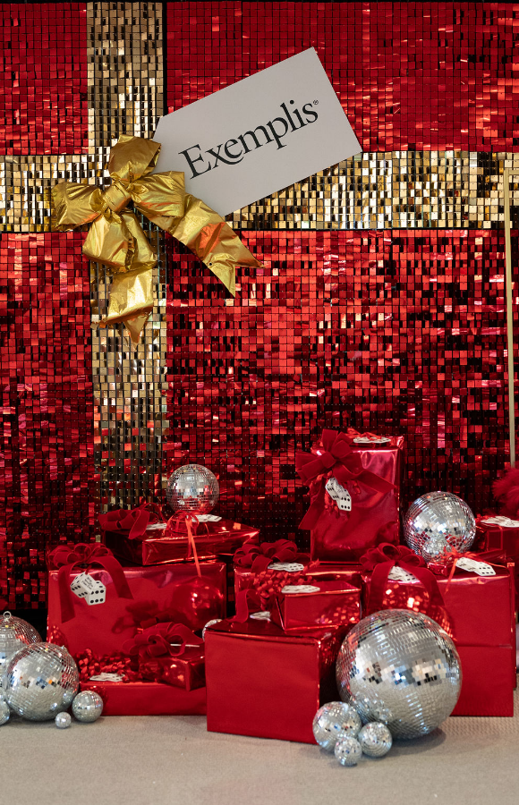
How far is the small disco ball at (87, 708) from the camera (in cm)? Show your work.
Edge pixels: (87, 690), (87, 722)
Actual size ≈ 6.8 cm
Size in pixels = 722 − 690 = 32 px
Focal length ≈ 770 px
Depth = focal length × actual size ÷ size in pixels = 770 × 6.8 ÷ 32 = 163.6 cm
